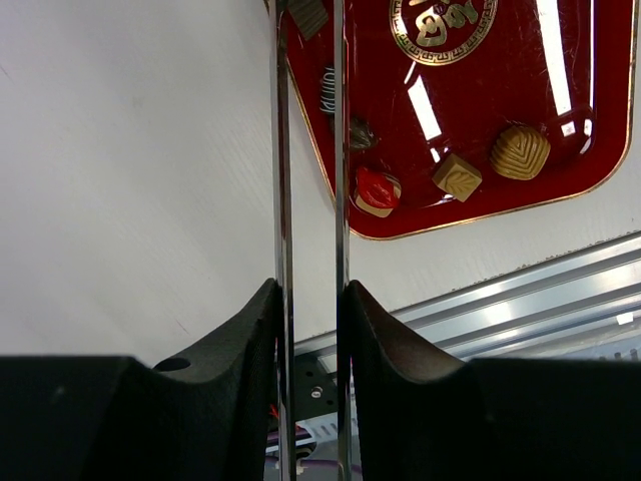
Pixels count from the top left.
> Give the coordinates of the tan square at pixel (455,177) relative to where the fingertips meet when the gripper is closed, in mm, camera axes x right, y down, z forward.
(84, -57, 86)
